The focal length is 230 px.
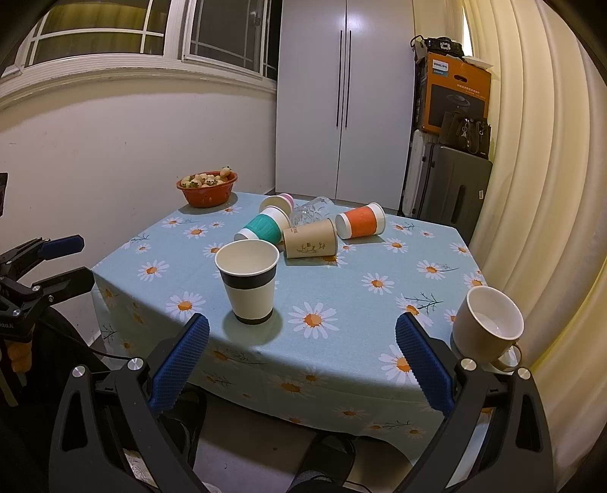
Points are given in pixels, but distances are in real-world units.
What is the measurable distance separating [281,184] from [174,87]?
1250 millimetres

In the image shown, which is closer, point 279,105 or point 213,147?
point 213,147

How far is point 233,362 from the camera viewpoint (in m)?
0.28

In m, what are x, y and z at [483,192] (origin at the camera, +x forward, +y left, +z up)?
(0.952, -0.998, 0.327)

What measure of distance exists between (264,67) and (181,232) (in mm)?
1485

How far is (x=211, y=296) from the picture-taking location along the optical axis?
32.8 cm

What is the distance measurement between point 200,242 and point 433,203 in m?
1.17

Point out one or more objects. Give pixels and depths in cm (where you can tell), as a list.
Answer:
- beige mug (487, 326)
- blue daisy tablecloth (360, 303): 32.9 cm
- clear glass (311, 210)

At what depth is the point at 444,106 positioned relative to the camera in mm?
972

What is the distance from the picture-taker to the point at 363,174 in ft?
5.36

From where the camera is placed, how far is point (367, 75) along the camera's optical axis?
48.53 inches

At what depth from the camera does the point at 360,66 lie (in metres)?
1.21

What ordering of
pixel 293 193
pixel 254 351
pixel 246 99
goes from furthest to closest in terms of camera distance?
pixel 293 193, pixel 246 99, pixel 254 351

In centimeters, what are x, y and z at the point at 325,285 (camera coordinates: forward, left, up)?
(36.3, -3.9, -5.2)

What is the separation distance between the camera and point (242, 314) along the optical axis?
27.8cm

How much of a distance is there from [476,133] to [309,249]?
1.21 meters

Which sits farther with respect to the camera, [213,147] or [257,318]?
[213,147]

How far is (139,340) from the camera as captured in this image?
1.243 feet
